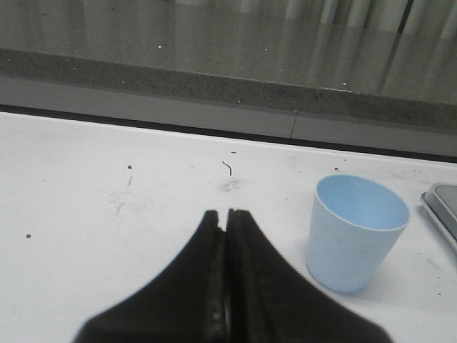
The estimate for the length of the cup is 10.2 cm.
